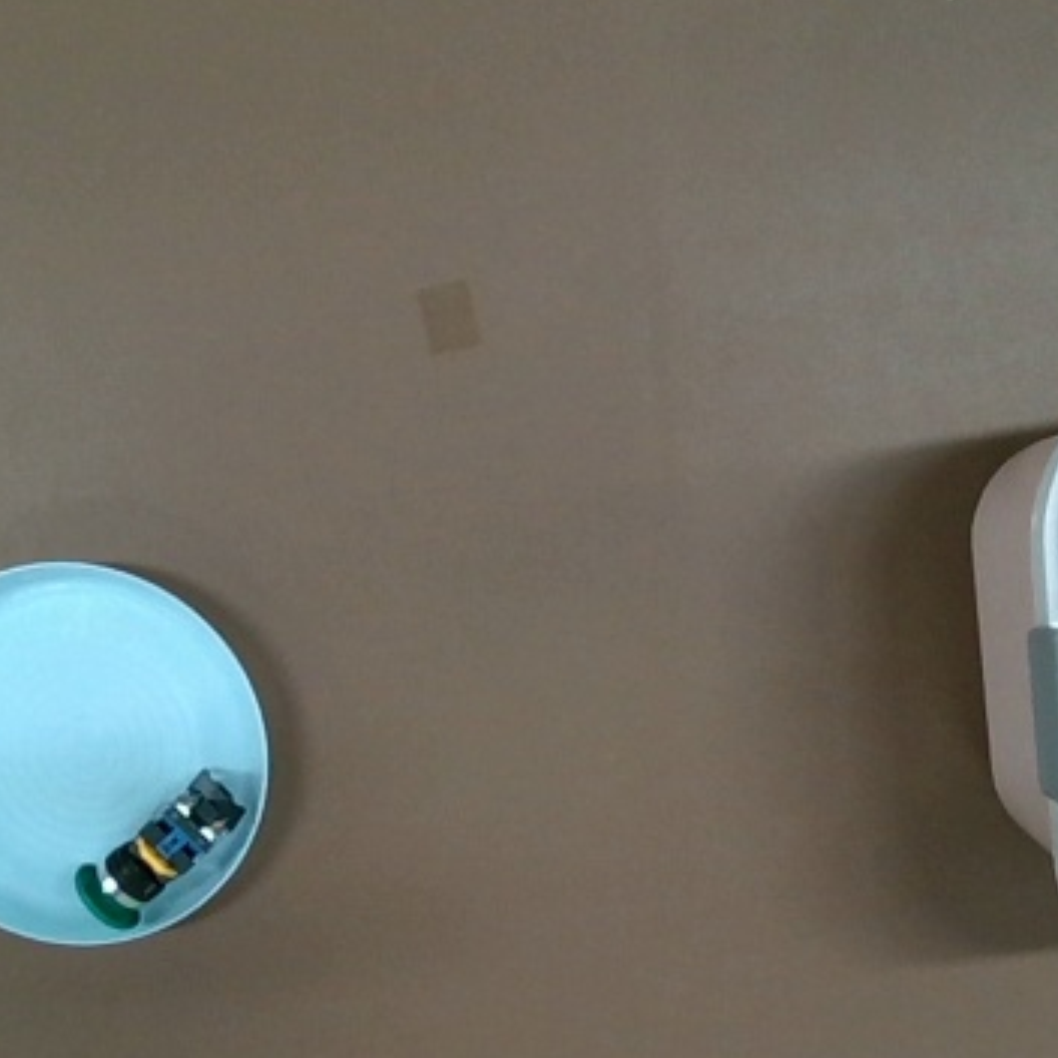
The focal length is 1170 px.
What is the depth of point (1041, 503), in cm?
41.6
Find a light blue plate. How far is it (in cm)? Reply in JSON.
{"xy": [55, 701], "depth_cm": 56.1}
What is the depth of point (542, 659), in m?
0.56
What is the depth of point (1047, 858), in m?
0.58
